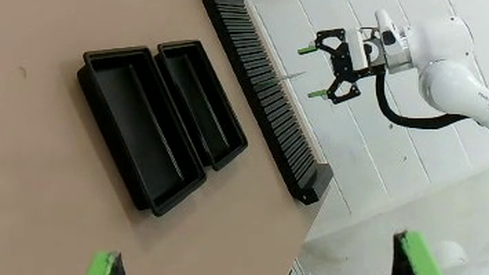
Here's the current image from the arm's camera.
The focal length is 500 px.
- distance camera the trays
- It's roughly 58.6 centimeters from the lens.
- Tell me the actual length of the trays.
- My estimate is 19.2 centimeters.
